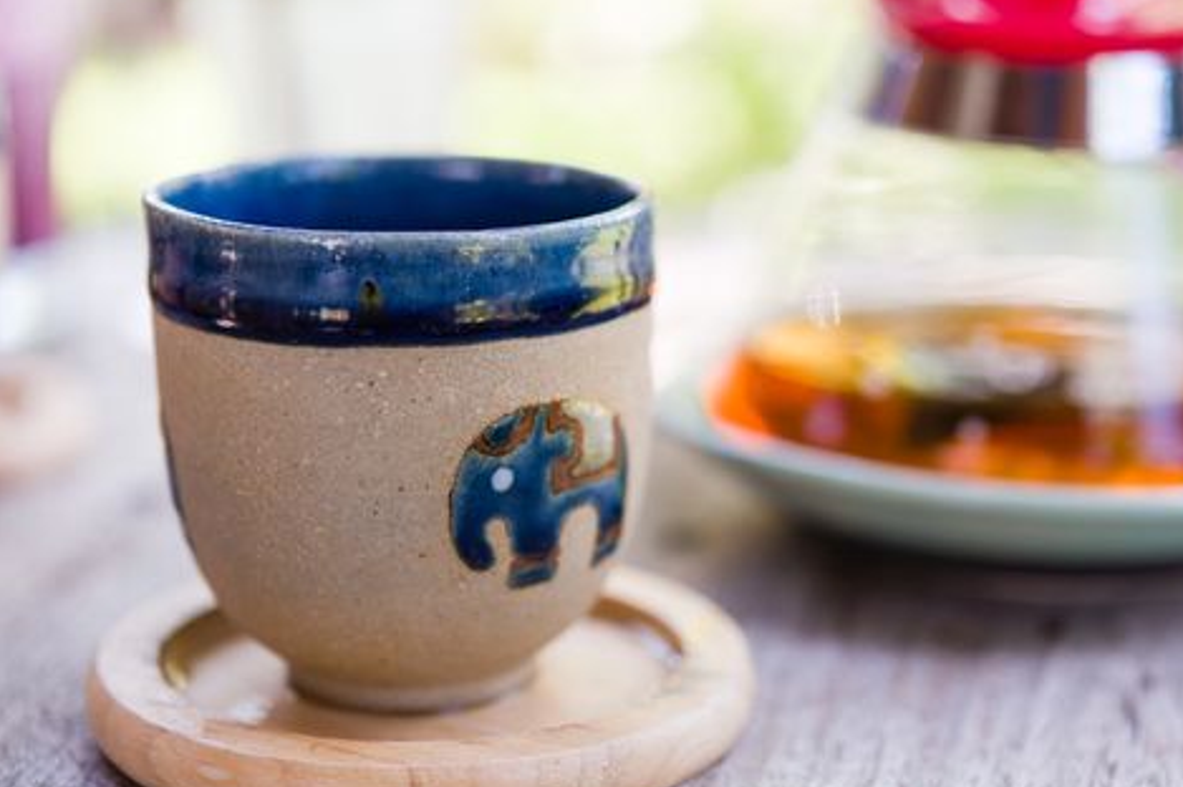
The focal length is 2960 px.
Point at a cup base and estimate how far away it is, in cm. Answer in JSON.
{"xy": [407, 692], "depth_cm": 48.5}
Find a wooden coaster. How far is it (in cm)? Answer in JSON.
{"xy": [425, 765], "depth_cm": 45.7}
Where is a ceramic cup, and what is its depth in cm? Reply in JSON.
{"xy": [404, 407], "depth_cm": 45.3}
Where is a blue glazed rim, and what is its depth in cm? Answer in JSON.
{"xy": [397, 248], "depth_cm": 44.6}
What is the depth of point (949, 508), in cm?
54.2
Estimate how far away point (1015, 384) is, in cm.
58.7
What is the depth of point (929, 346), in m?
0.60
